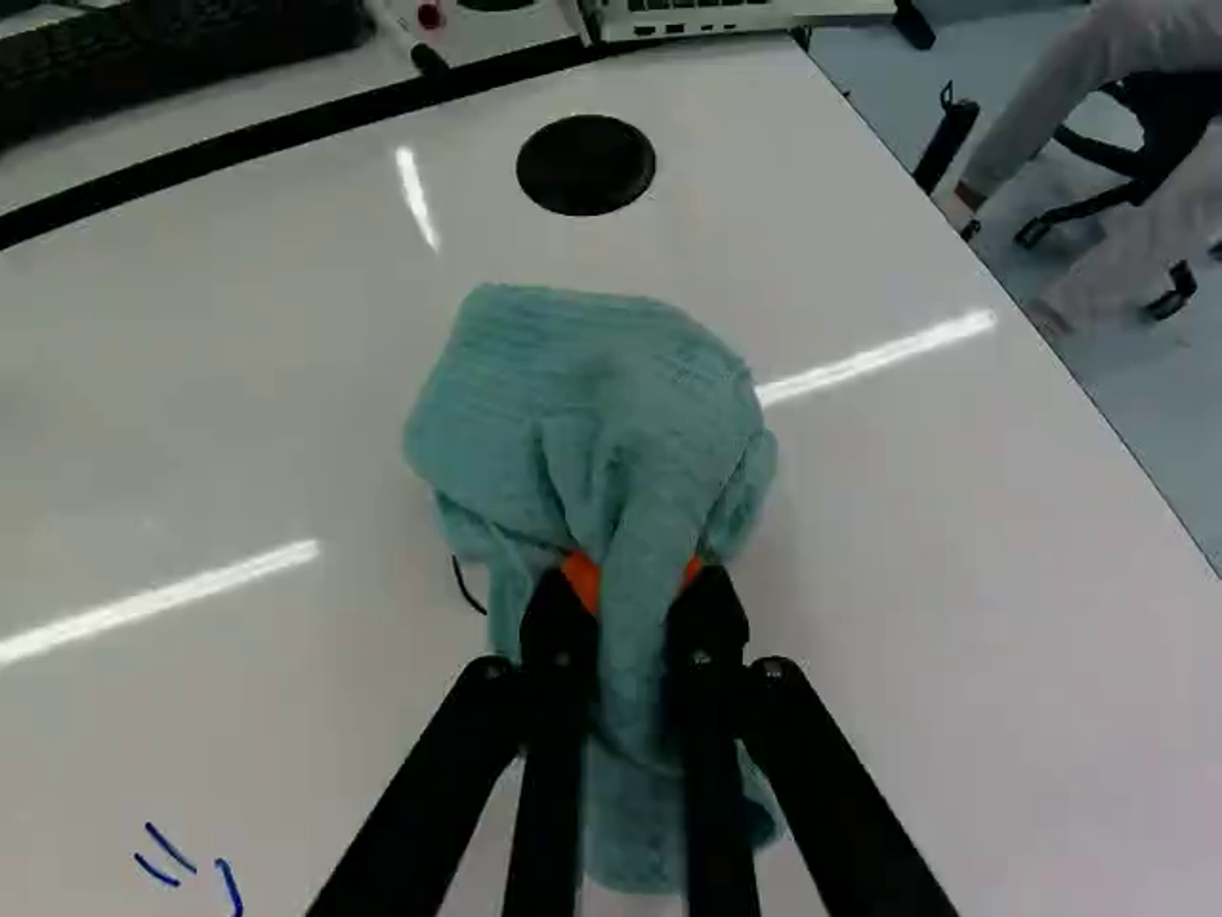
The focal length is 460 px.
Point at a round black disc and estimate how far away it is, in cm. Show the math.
Position in the image: (587, 163)
Edges: (518, 165), (655, 165)
Span in pixels = 655 − 518 = 137 px
True span ≈ 8.9 cm
Depth = focal length × true span / span in pixels = 460 × 8.9 / 137 = 29.9 cm
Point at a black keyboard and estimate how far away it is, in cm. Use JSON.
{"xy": [134, 52], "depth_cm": 29.4}
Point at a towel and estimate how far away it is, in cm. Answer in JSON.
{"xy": [587, 421], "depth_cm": 14.9}
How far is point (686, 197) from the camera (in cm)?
28.7
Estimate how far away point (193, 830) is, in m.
0.178
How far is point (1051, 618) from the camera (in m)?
0.204
